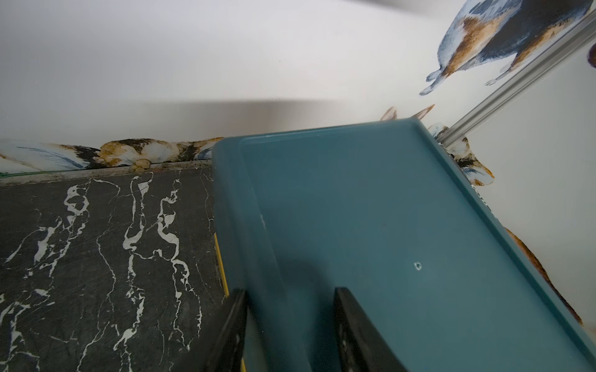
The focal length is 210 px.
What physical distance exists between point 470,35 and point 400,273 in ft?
1.395

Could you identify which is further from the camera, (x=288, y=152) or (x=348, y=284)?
(x=288, y=152)

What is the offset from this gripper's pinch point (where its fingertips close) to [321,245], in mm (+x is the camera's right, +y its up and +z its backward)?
(15, 20, -9)

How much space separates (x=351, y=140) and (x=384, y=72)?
0.265m

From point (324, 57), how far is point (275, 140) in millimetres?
212

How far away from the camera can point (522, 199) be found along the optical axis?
52.3 cm

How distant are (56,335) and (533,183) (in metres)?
0.885

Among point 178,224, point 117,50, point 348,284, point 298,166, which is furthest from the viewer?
point 178,224

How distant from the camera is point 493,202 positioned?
576 mm

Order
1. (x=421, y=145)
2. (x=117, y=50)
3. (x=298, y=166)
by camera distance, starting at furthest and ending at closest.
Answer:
(x=117, y=50) → (x=421, y=145) → (x=298, y=166)

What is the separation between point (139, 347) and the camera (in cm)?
22.8

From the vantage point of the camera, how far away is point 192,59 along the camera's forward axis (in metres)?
0.239

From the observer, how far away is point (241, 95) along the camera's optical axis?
0.299 metres

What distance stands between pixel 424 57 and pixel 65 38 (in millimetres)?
464

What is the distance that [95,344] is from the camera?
0.219m

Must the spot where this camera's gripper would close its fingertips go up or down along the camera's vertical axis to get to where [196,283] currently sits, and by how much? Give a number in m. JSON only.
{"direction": "down", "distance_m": 0.073}

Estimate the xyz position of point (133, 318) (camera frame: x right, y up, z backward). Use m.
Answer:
(-0.180, -0.146, -0.237)

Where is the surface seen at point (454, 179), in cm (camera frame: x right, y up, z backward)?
(12.9, 0.2, -16.5)

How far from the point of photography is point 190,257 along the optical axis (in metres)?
0.282

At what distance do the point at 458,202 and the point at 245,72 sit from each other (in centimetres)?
26.2

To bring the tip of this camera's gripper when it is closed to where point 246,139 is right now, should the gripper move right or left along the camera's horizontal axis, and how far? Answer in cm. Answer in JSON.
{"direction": "left", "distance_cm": 2.6}

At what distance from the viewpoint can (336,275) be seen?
3.93 inches

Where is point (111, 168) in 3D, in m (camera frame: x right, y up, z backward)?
(-0.265, 0.018, -0.306)

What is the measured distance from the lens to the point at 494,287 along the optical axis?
130mm

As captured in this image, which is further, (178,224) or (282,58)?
(178,224)

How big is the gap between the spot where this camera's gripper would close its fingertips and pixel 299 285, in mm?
9

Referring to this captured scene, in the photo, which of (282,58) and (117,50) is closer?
(117,50)
